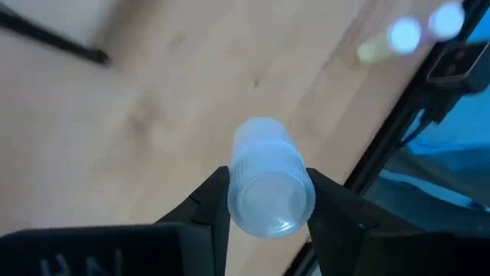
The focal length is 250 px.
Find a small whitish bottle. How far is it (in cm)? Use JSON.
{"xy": [267, 188], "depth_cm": 8.4}
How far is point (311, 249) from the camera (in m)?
0.283
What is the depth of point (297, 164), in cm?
9.1
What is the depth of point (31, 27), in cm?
18.8
